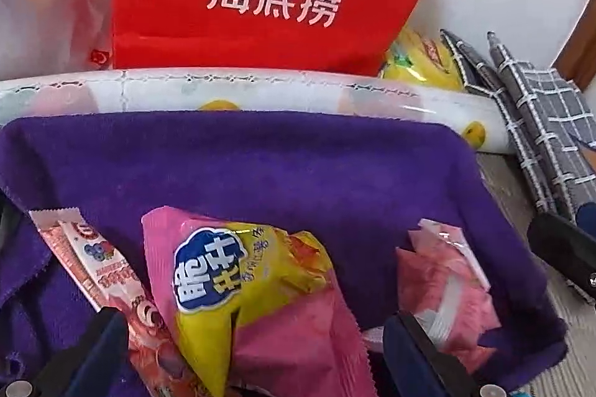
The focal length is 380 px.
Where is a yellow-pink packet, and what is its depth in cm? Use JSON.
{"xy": [248, 305], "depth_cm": 13.7}
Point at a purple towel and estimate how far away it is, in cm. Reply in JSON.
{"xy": [248, 162], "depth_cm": 25.1}
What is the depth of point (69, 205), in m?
0.20
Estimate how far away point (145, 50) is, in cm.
25.5
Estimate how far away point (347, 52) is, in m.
0.28
